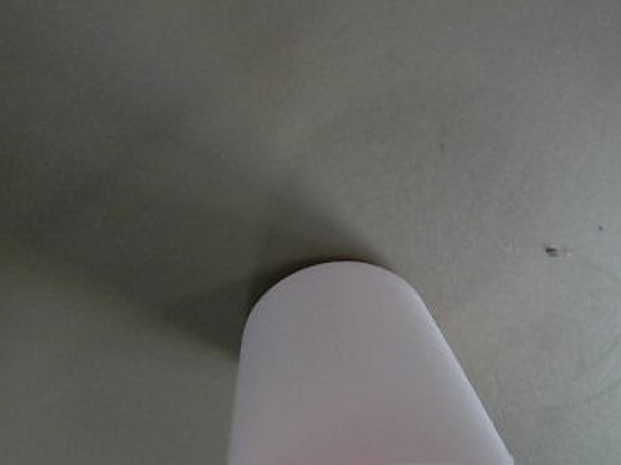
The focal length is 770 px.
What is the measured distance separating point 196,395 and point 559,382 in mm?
127

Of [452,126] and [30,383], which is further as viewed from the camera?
[30,383]

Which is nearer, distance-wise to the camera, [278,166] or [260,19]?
[260,19]

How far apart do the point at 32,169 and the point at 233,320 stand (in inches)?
2.90

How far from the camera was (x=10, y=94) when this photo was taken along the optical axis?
0.618ft

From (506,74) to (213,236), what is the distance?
0.09 m

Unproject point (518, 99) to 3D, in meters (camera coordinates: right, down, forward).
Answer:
(0.056, -0.036, 0.205)

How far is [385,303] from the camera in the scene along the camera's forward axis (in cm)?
21.2

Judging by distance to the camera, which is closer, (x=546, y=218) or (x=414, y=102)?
(x=414, y=102)

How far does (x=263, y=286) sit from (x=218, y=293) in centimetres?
1.3

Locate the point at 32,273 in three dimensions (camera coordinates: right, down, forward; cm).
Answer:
(-7.6, 1.1, 21.9)

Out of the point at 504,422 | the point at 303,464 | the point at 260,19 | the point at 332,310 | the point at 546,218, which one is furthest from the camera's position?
the point at 504,422

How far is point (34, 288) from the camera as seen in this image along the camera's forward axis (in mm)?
222

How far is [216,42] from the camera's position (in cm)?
18.6

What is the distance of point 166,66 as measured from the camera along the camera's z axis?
18.8 cm

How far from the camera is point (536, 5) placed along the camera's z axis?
19.0 cm

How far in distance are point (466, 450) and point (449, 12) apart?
0.10 metres

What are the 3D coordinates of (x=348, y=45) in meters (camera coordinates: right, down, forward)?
(0.010, -0.046, 0.191)

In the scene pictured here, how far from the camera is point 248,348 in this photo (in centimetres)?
21.9

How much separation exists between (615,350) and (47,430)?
19.3cm

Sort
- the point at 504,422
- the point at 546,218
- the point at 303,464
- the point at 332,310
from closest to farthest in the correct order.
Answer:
the point at 303,464 → the point at 332,310 → the point at 546,218 → the point at 504,422

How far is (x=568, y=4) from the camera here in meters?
0.19

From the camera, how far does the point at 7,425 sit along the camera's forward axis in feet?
0.82
